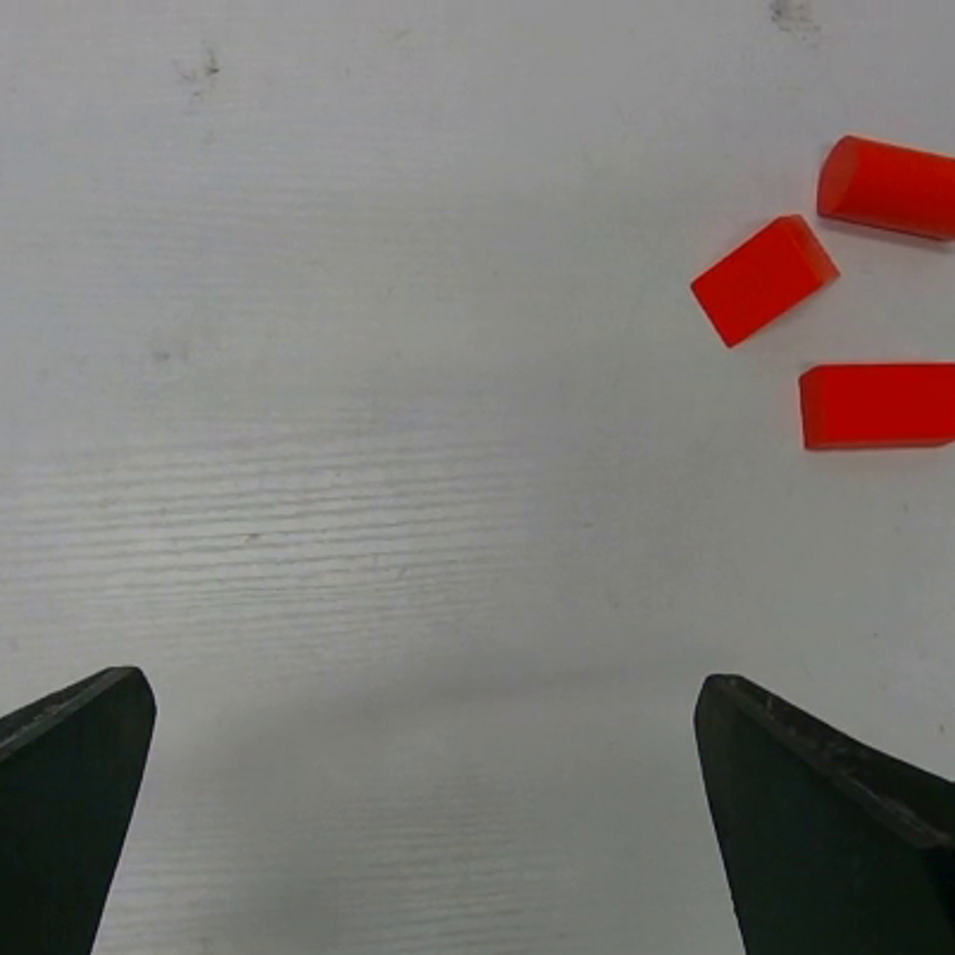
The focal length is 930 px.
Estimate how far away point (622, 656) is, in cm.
29.0
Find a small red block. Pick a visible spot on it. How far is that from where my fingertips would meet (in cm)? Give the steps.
Where the fingertips would meet: pixel (422, 692), depth ≈ 14.9 cm
Small red block: pixel (782, 263), depth ≈ 28.9 cm
Forward = object depth - fingertip depth = 28.9 - 14.9 = 14.0 cm
Right of the fingertips ≈ 10.7 cm
Down from the fingertips ≈ -11.8 cm
Straight-line distance = √(forward² + right² + down²) = √(14.0² + 10.7² + (-11.8)²) = 21.2 cm
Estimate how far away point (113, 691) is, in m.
0.14
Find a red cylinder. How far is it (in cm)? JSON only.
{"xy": [877, 184], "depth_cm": 28.8}
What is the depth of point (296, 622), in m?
0.28
